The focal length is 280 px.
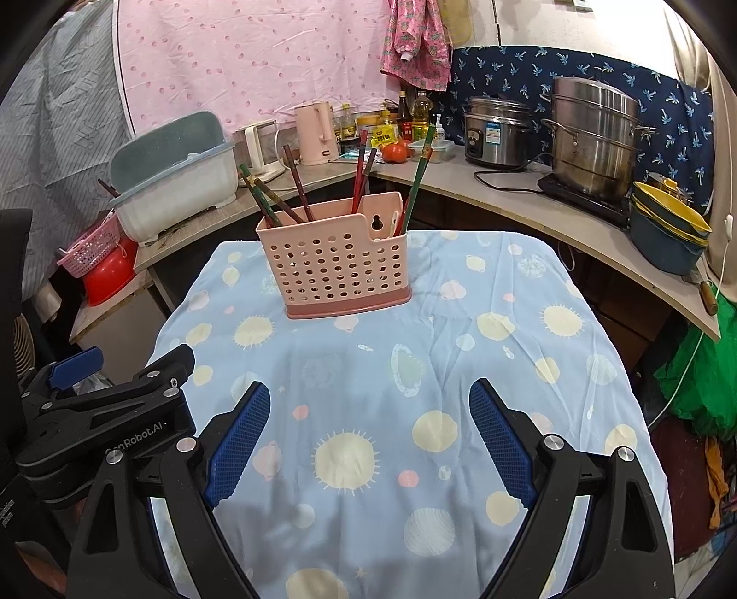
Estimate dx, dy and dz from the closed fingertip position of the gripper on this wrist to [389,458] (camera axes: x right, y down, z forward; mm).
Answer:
(17, 105, 117)

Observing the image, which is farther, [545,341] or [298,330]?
[298,330]

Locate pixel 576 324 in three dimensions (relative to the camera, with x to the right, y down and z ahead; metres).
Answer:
(0.286, 0.019, 0.321)

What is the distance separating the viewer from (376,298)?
0.399m

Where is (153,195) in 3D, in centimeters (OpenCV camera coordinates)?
(-57.7, -30.5, 54.9)

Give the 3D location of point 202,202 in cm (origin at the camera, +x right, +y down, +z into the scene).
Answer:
(-47.9, -30.8, 67.3)

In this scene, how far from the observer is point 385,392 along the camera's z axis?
30.4cm

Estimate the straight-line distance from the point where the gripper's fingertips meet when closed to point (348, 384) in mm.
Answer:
196

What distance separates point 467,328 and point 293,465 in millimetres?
258

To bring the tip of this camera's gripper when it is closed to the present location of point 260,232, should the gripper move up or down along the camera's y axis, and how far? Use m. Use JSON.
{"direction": "up", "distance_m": 0.131}

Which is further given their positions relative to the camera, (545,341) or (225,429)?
(545,341)

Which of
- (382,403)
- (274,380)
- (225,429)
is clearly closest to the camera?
(225,429)

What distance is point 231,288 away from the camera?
19.15 inches

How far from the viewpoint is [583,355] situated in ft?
0.927

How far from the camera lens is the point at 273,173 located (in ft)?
2.818

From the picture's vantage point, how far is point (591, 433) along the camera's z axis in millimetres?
213

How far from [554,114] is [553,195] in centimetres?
23.7

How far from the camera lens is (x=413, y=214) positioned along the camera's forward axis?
39.49 inches

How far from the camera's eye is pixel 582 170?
0.517m

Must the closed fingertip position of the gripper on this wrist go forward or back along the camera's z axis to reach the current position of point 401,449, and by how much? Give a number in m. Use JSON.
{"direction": "forward", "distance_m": 0.124}

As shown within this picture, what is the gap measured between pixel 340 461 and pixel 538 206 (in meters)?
0.700

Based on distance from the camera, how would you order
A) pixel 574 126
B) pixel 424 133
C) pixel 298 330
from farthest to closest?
pixel 424 133
pixel 574 126
pixel 298 330

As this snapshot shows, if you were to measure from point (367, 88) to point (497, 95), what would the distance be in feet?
2.066

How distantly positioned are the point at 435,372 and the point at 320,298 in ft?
0.602

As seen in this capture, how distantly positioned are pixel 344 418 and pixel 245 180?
0.327 m

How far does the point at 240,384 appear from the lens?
329 mm

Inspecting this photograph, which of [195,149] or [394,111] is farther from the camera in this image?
[394,111]
